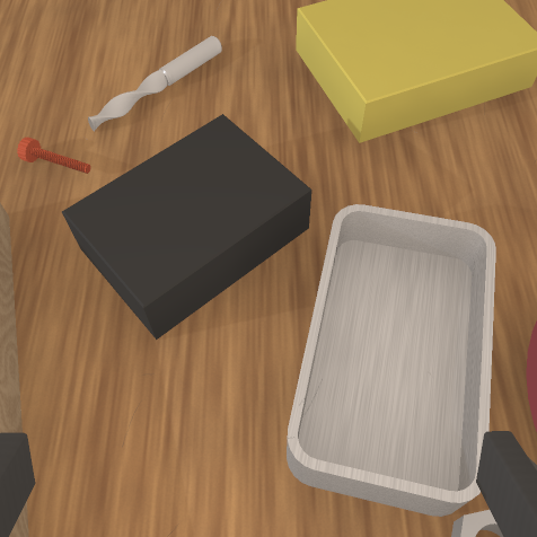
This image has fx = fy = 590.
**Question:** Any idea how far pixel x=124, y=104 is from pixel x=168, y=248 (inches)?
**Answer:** About 5 inches

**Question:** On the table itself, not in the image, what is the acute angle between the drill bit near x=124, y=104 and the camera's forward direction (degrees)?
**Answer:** About 46°

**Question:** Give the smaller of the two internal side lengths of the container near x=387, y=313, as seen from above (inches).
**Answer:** About 2 inches

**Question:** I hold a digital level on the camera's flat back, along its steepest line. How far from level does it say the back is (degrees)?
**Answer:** About 32°

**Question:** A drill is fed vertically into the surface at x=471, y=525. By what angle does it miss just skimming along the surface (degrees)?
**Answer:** About 90°

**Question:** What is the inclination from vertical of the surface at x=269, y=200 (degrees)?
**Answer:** About 90°

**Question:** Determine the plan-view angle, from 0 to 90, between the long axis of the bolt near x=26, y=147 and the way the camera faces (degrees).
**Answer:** About 66°

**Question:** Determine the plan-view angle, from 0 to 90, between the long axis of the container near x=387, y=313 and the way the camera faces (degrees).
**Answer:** About 14°

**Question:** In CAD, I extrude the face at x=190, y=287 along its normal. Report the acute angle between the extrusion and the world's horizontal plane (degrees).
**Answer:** About 0°

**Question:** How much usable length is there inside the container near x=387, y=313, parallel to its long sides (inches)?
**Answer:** About 4 inches

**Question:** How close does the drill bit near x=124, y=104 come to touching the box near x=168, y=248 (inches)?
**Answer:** About 2 inches

